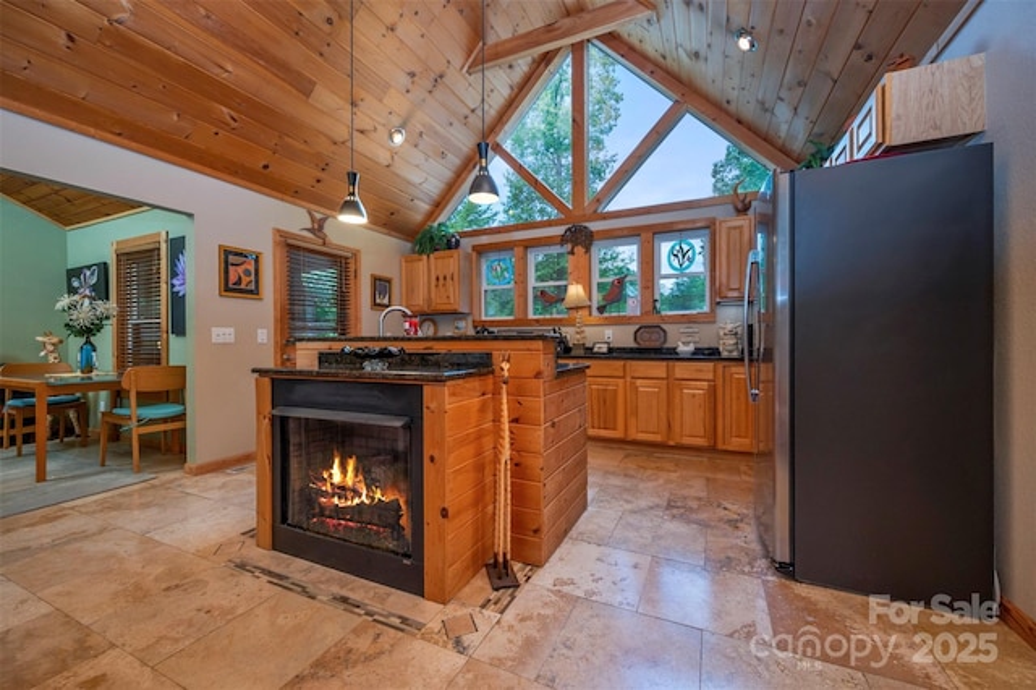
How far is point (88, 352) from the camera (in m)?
3.979
